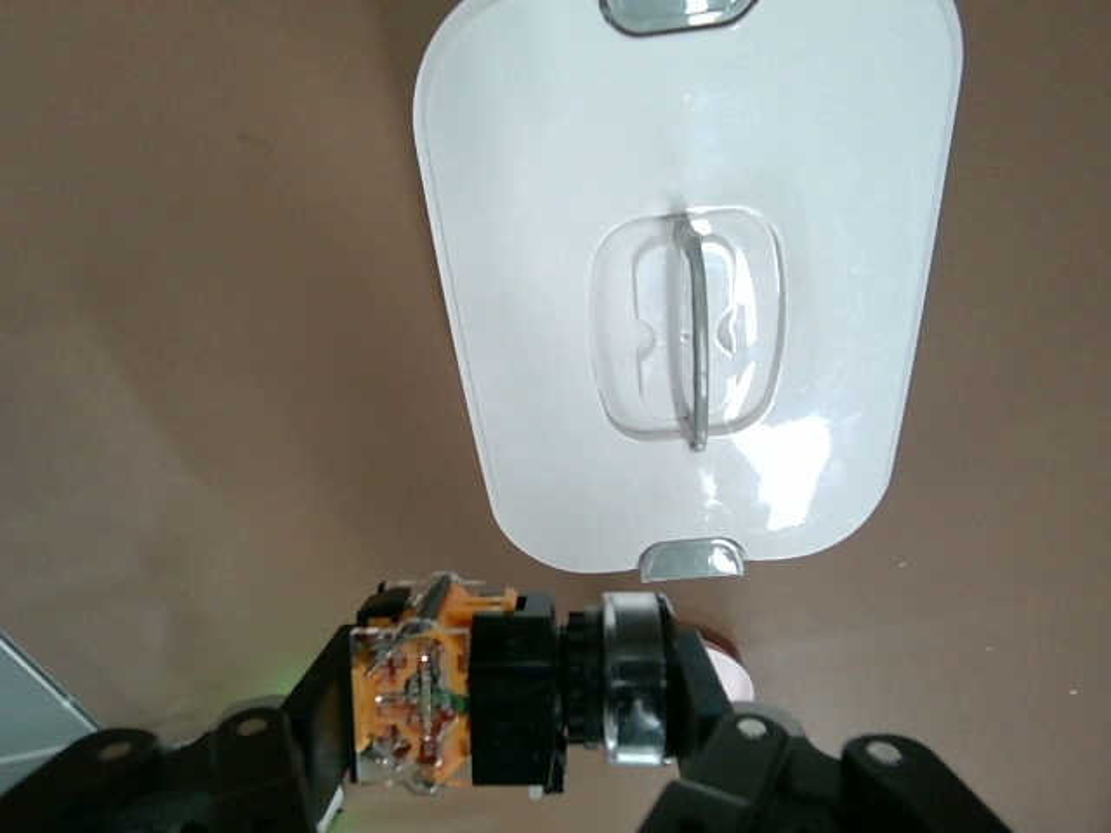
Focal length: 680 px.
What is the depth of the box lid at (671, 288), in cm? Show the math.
True size ≈ 23.4 cm
Edges: (445, 288), (924, 288)
Size in the image = 924 - 445 = 479 px
Depth = focal length × true size / size in the image = 680 × 23.4 / 479 = 33.2 cm
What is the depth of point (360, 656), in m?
0.137
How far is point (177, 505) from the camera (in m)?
0.602
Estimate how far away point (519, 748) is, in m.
0.131
